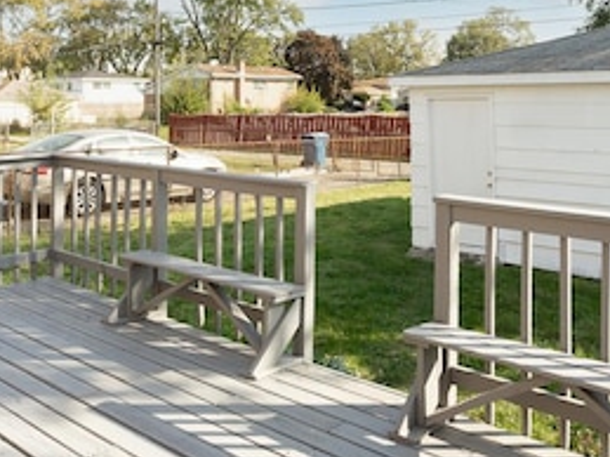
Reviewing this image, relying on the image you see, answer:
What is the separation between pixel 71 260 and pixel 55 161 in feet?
2.38

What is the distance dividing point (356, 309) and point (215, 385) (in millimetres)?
2648

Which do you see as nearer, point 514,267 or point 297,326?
point 297,326

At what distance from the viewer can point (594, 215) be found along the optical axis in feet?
8.43

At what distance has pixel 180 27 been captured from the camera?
47970 millimetres

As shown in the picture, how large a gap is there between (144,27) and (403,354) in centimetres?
4831

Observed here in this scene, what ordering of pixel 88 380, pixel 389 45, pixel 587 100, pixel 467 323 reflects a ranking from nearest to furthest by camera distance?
pixel 88 380, pixel 467 323, pixel 587 100, pixel 389 45

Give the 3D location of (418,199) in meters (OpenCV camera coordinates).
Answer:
(1.29, -0.36, 8.64)

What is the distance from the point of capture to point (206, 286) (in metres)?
4.15

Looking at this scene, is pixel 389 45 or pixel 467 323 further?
pixel 389 45

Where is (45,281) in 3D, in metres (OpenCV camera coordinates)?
(-1.89, 0.37, 5.54)

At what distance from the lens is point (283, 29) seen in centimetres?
4701

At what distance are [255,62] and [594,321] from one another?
43.5m

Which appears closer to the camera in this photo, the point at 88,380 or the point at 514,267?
the point at 88,380

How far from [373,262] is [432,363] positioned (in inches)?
194

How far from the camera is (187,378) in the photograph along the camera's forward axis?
369 centimetres

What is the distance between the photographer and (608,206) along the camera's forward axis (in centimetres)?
754

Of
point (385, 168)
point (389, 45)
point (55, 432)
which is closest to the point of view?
point (55, 432)

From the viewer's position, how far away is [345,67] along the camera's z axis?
4654cm

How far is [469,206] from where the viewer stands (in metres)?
2.95

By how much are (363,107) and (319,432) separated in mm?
43612

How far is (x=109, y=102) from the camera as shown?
41110mm

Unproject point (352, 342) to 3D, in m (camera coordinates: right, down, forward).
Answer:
(0.32, 0.75, 5.22)
